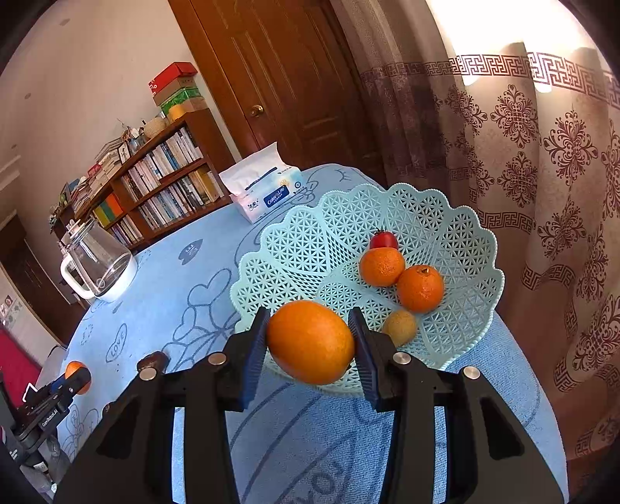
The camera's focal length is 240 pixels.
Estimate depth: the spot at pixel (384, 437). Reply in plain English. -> The spot at pixel (384, 437) is at a depth of 11 cm.
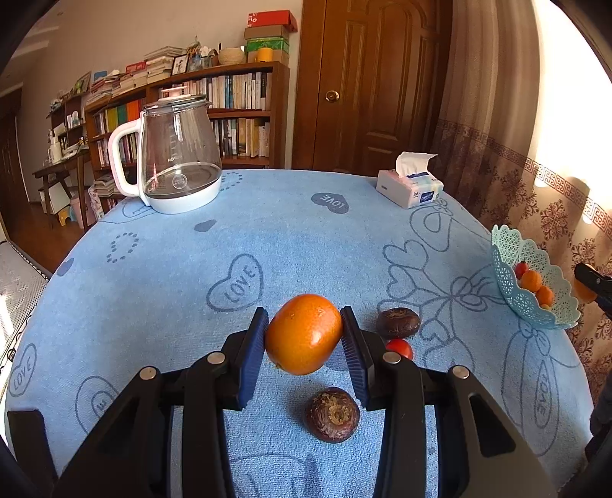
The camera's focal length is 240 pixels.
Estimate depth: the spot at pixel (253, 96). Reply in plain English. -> The spot at pixel (253, 96) is at a depth of 100 cm.
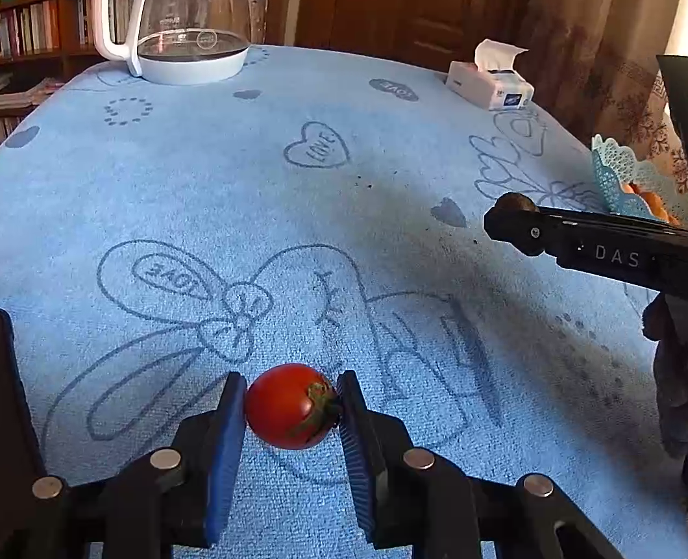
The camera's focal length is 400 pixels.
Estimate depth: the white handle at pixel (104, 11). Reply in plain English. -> The white handle at pixel (104, 11) is at a depth of 31 cm.
